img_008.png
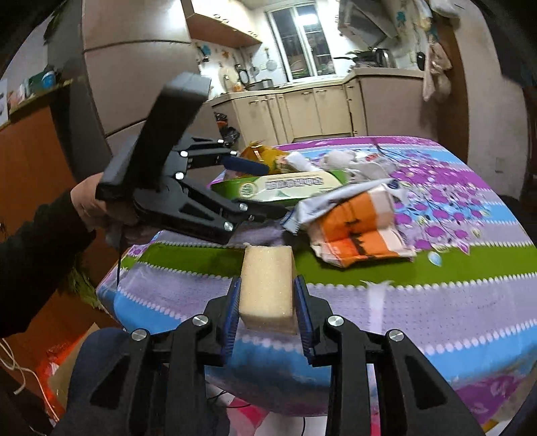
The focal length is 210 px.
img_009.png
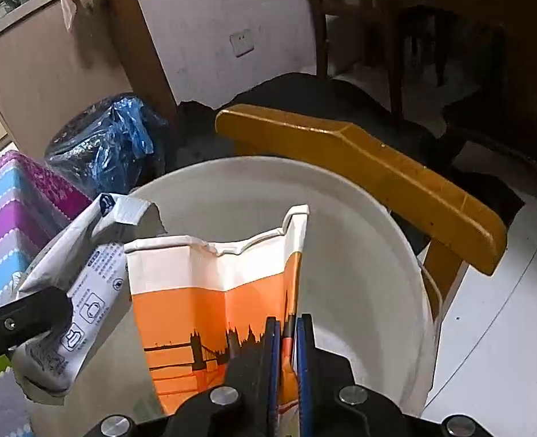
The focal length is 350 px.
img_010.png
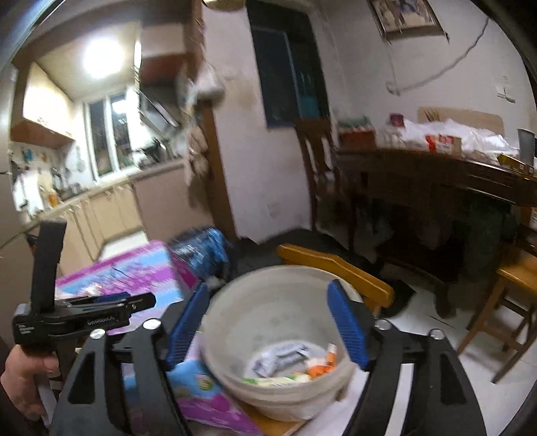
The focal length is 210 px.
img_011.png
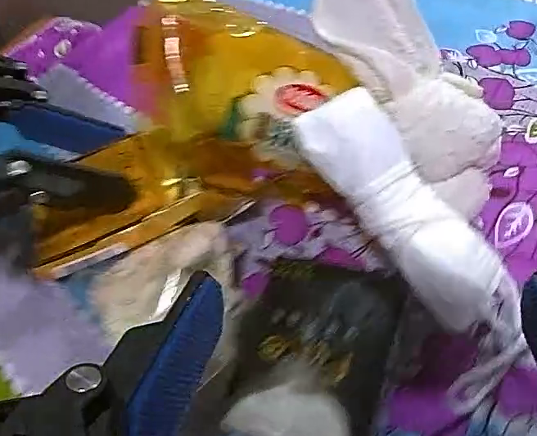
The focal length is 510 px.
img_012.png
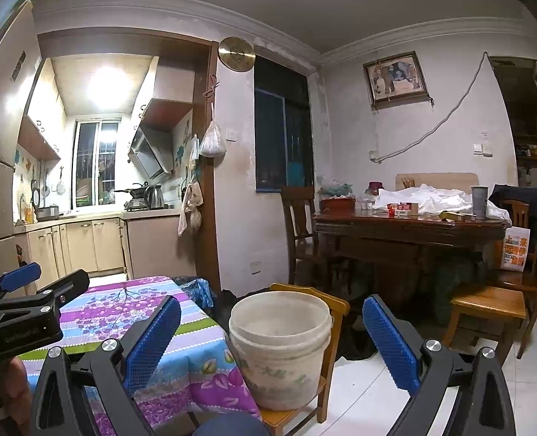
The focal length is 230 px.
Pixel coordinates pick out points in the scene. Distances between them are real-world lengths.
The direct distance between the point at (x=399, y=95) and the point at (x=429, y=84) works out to 329 mm.
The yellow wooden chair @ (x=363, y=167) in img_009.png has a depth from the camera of 249 mm.
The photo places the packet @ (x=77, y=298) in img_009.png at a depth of 155 mm.
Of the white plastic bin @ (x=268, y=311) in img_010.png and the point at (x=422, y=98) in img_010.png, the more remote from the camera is the point at (x=422, y=98) in img_010.png.
